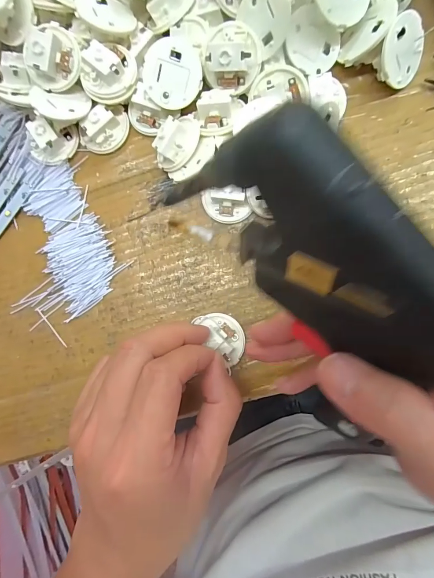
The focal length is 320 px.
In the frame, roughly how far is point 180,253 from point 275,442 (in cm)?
24.6

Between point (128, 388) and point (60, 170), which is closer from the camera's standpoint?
point (128, 388)

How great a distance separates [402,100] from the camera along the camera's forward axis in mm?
214

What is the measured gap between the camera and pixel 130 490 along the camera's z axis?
139 millimetres

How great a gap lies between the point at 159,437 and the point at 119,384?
0.034 m

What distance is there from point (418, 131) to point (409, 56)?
4.6 centimetres

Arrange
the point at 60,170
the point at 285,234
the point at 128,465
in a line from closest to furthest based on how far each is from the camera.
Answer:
the point at 285,234 → the point at 128,465 → the point at 60,170

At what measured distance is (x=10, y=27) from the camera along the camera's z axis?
0.219 m

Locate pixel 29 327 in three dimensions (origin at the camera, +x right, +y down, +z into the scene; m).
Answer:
(-0.144, 0.029, 0.246)

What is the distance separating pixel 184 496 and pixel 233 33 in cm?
26.6

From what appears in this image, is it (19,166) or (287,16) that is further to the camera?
(19,166)

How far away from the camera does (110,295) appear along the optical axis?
23.9cm

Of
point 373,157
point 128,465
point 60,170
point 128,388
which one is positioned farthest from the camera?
point 60,170

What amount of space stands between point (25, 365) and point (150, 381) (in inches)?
5.87

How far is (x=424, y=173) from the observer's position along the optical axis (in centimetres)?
21.2

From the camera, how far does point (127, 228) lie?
239 millimetres

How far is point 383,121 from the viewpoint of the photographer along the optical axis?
215 mm

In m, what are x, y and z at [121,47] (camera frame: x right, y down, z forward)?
(-0.065, -0.166, 0.219)

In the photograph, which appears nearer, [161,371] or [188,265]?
[161,371]

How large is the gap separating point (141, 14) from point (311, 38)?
0.121m

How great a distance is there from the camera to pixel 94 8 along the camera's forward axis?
0.210m

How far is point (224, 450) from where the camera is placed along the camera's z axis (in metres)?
0.183

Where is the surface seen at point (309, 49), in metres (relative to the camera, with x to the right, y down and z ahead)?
(0.060, -0.155, 0.207)
